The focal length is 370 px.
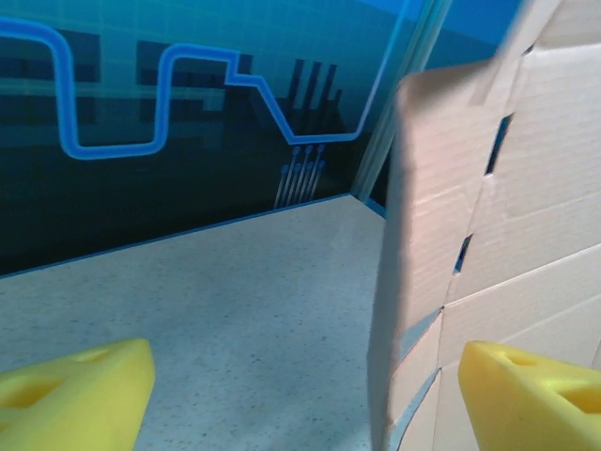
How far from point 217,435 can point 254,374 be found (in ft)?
0.270

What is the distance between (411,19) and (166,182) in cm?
59.1

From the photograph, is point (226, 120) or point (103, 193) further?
point (226, 120)

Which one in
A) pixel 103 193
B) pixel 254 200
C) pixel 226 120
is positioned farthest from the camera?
pixel 254 200

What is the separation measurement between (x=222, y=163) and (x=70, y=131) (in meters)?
0.234

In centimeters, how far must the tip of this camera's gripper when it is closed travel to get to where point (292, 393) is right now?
37.7

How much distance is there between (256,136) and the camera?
0.641 meters

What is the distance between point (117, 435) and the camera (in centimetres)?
7.8

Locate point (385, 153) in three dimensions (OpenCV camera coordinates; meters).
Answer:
(0.208, -0.175, 0.895)

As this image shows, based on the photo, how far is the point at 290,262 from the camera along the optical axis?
2.087ft

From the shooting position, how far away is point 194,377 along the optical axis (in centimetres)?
41.4

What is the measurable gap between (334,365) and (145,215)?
36.5 centimetres

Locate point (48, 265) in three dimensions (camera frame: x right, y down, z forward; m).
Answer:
(-0.344, 0.055, 0.494)

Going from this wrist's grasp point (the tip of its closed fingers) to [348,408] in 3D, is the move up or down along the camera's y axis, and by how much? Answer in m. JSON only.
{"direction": "down", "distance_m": 0.185}

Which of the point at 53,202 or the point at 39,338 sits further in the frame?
the point at 53,202

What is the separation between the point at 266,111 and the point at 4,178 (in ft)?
1.241

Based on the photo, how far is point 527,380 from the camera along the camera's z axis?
6.8 cm

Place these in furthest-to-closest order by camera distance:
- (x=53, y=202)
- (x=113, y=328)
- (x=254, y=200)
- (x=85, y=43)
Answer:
(x=254, y=200), (x=53, y=202), (x=113, y=328), (x=85, y=43)

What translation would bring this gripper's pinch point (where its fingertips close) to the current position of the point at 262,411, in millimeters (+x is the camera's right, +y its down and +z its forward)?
(-43, 172, 310)

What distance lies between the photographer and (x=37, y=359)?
15.02 inches

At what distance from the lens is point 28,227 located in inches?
18.21

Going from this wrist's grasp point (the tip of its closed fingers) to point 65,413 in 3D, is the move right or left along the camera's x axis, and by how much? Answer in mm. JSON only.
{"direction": "left", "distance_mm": 41}

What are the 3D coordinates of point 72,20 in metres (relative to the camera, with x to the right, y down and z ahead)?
(-0.239, -0.215, 0.380)

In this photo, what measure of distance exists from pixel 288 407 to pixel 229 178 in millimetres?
391

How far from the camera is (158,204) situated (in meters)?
0.579

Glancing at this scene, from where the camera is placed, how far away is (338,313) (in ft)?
1.853

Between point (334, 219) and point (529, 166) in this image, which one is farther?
point (334, 219)
